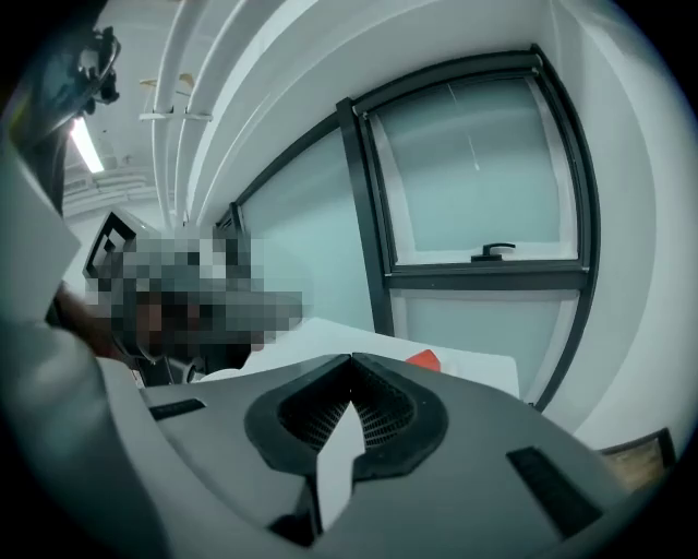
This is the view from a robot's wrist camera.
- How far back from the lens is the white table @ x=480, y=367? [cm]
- 32.8 centimetres.
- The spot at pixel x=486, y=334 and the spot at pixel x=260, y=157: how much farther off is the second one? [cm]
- 31.8 centimetres.
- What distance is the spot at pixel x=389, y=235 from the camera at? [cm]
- 71.9 centimetres.
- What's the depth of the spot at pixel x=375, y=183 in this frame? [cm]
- 65.8 centimetres.
